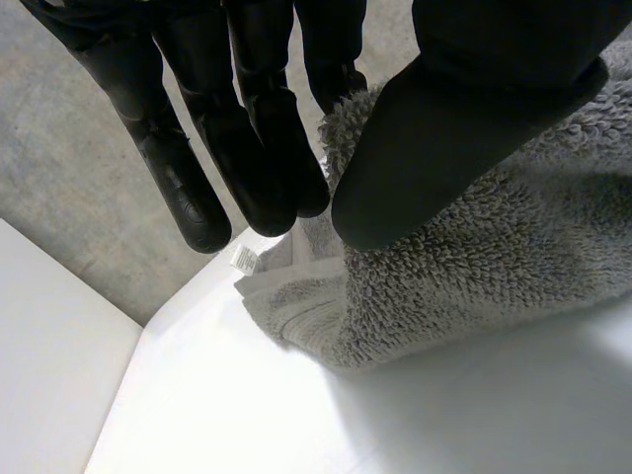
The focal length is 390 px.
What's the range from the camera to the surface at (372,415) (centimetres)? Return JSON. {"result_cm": 18.5}
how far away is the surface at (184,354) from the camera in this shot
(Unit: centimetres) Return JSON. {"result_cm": 43.2}
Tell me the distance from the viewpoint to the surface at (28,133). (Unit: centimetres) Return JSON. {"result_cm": 57.3}
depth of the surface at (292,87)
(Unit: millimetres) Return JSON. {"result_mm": 633}
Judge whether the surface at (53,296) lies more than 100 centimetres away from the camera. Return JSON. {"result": false}
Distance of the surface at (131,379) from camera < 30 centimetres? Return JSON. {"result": false}
